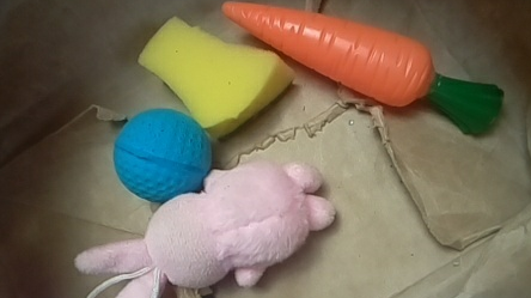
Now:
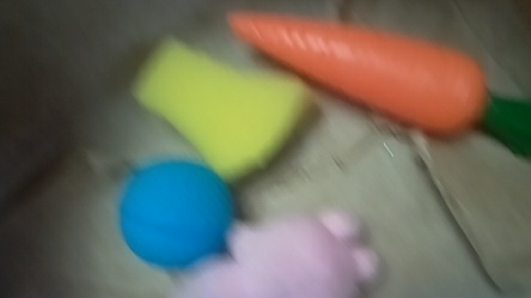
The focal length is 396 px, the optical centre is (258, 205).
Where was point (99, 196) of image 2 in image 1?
[102, 146]
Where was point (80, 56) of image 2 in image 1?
[99, 27]
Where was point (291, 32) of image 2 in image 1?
[273, 18]
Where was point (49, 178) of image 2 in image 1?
[61, 129]
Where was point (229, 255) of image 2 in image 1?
[202, 190]
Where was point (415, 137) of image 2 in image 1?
[373, 109]
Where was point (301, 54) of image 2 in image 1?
[279, 33]
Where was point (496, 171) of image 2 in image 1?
[444, 145]
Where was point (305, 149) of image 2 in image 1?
[281, 118]
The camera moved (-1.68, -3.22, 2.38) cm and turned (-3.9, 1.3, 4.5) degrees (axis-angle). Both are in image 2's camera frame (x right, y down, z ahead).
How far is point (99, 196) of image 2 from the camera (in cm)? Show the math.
Same point in image 1: (102, 146)
Lens distortion: small
Without the rotation = (102, 146) rotated by (3.9, -1.3, -4.5) degrees = (84, 131)
Disparity in y = 131 - 196 = -65 px
Pixels from centre = 131 - 205 = -74 px
Depth = (focal length × move down - pixels from centre × move ahead) / disparity = (396 × (-3.22) - (-74) × 2.38) / (-65) = (-1275.12 - (-176.12)) / (-65) = -1099 / (-65) = 16.9 cm
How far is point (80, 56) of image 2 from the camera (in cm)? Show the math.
Same point in image 1: (99, 27)
Lens distortion: small
Without the rotation = (99, 27) rotated by (3.9, -1.3, -4.5) degrees = (68, 6)
Disparity in y = 6 - 56 = -50 px
Pixels from centre = 6 - 205 = -199 px
Depth = (focal length × move down - pixels from centre × move ahead) / disparity = (396 × (-3.22) - (-199) × 2.38) / (-50) = (-1275.12 - (-473.62)) / (-50) = -801.5 / (-50) = 16.0 cm
